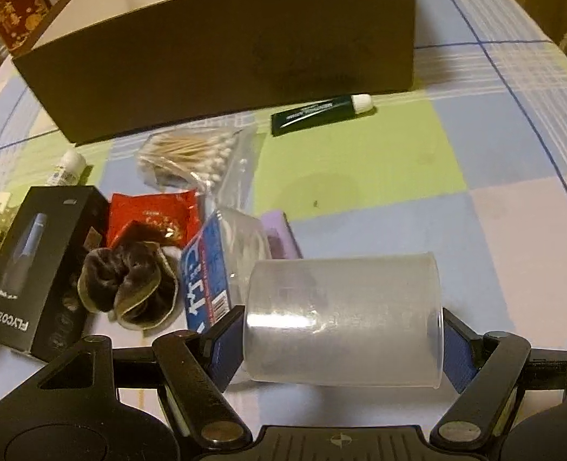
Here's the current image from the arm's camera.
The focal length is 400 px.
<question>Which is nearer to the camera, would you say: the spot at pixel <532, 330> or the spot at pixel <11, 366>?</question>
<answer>the spot at pixel <532, 330></answer>
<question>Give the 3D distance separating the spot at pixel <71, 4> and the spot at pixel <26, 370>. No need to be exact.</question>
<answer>37 cm</answer>
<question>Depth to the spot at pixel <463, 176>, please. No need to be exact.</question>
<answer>26 cm</answer>
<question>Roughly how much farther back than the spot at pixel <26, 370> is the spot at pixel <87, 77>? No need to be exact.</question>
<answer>5 cm</answer>
